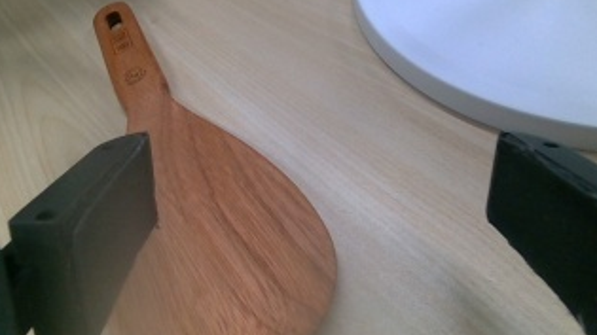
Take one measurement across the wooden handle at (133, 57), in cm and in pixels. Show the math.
True span ≈ 2.3 cm
Opposite edges: (109, 69), (150, 50)
Apparent span = √((150 − 109)² + (69 − 50)²) = 45 px
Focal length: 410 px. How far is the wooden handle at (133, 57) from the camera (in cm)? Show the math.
Distance = focal length × true span ÷ apparent span = 410 × 2.3 ÷ 45 = 21.0 cm
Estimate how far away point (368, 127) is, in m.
0.163
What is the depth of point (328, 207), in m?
0.146
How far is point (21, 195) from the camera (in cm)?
18.1
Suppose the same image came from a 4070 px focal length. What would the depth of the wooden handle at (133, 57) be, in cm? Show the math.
Distance = focal length × true span ÷ apparent span = 4070 × 2.3 ÷ 45 = 208.0 cm
